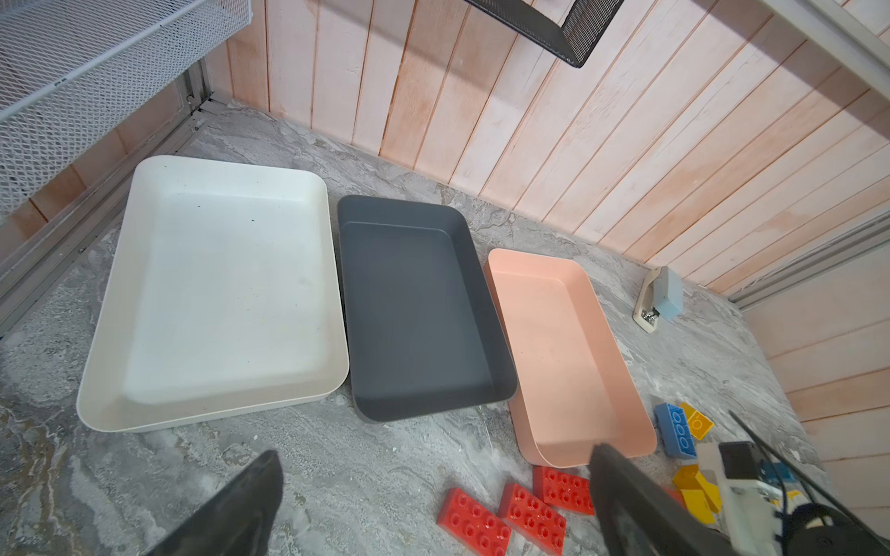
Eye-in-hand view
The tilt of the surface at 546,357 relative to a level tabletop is 1 deg.
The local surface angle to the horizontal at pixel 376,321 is 2 deg.
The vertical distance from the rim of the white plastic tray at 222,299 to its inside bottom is 3.7 cm.
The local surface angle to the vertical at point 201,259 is 90 deg.
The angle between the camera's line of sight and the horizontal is 48 deg.
